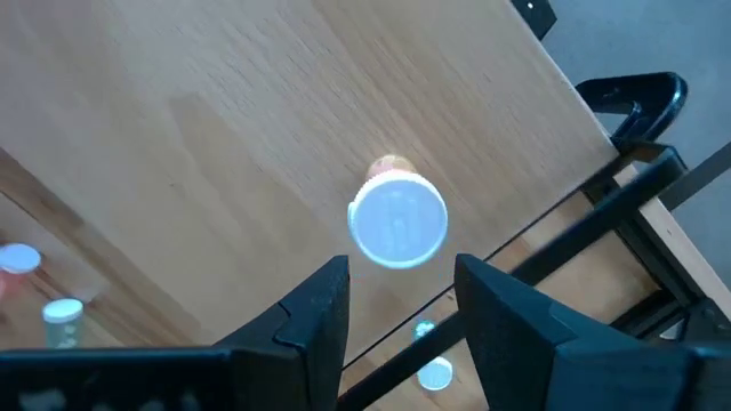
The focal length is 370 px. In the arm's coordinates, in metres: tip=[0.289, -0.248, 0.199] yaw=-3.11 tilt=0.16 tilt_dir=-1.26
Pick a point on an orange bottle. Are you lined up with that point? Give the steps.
Orange bottle: pixel (396, 217)
Where the gripper would land: (409, 269)
Gap right in the image ~ -0.004 m
Gap up in the image ~ 0.017 m
Image right, in the arm's axes = (cos(yaw), sin(yaw)) = (cos(-3.11), sin(-3.11)) = (-1.000, -0.032)
Image up, in the arm's axes = (-sin(yaw), cos(yaw)) = (0.032, -1.000)
Move = gap right * image right + gap up * image up = -0.004 * (-1.000, -0.032) + 0.017 * (0.032, -1.000) = (0.005, -0.017) m
New position = tip + move = (0.289, -0.248) + (0.005, -0.017) = (0.294, -0.265) m
Length of the move = sqrt(0.005**2 + (-0.017)**2) = 0.018 m
Lined up (within 0.02 m)? 0.018 < 0.02, so yes
